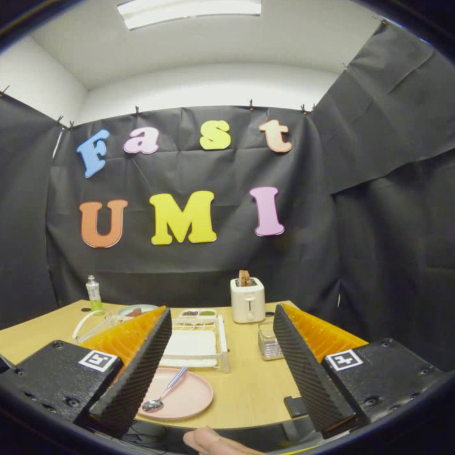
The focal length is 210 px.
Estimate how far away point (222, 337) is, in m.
0.49
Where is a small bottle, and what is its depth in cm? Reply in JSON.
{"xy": [93, 291], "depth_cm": 72.6}
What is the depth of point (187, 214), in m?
1.09
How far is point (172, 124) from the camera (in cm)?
115.2
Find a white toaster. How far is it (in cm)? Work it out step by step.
Position in the image: (246, 295)
Edges: (231, 301), (265, 299)
Span in the image = sqrt((265 - 231)^2 + (301 - 299)^2) = 34 px
Physical span ≈ 12.4 cm
Distance from the camera = focal length * physical span / span in the image = 210 * 12.4 / 34 = 76.6 cm
